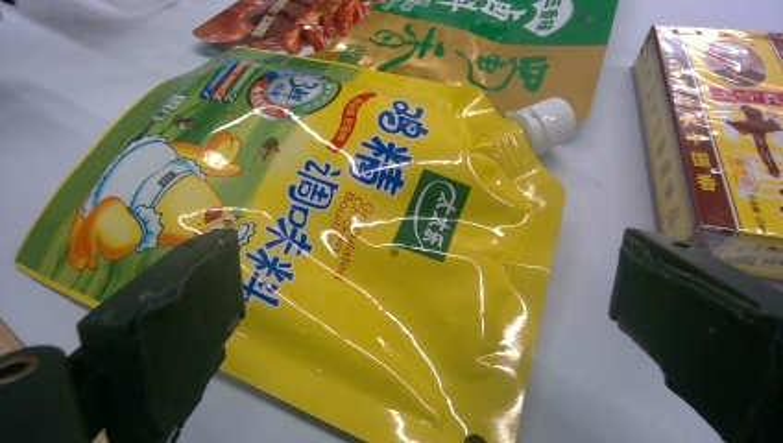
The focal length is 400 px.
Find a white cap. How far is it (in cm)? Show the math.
Pixel: (545, 119)
Opposite edges: (534, 104), (556, 144)
Size in pixels = √((556 − 534)² + (144 − 104)²) = 46 px
Actual size ≈ 1.9 cm
Depth = focal length × actual size ÷ size in pixels = 400 × 1.9 ÷ 46 = 16.5 cm
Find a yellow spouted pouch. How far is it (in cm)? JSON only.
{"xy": [385, 192], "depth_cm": 15.0}
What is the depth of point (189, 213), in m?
0.151
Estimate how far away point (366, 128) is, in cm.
16.3
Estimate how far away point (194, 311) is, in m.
0.071
